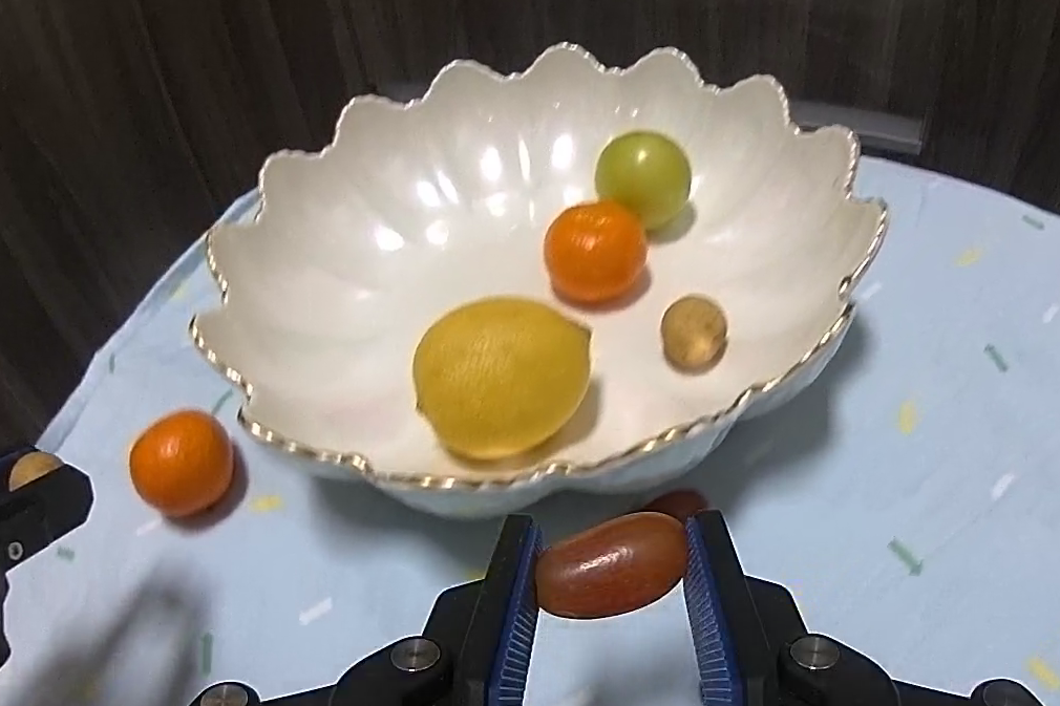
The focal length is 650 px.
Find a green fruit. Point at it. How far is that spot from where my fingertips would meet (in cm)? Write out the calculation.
Where the fingertips would meet: pixel (616, 541), depth: about 12.9 cm
Green fruit: pixel (640, 177), depth: about 29.1 cm
Forward = object depth - fingertip depth = 29.1 - 12.9 = 16.2 cm
Right of the fingertips: about 1.3 cm
Down from the fingertips: about -12.2 cm
Total distance = sqrt(forward^2 + right^2 + down^2) = sqrt(16.2^2 + 1.3^2 + (-12.2)^2) = 20.3 cm
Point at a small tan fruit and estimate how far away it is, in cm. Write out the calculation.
Location: (693, 330)
Opposite edges: (694, 296), (694, 373)
Size in pixels = 373 - 296 = 77 px
Actual size: about 3.0 cm
Distance from the camera = focal length * actual size / size in pixels = 650 * 3.0 / 77 = 25.3 cm
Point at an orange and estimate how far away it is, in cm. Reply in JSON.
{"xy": [179, 462], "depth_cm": 20.6}
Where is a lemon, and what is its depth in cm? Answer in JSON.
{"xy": [499, 375], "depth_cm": 20.1}
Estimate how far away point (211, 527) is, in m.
0.222
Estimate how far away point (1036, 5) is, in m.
0.395
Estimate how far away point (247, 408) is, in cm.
18.4
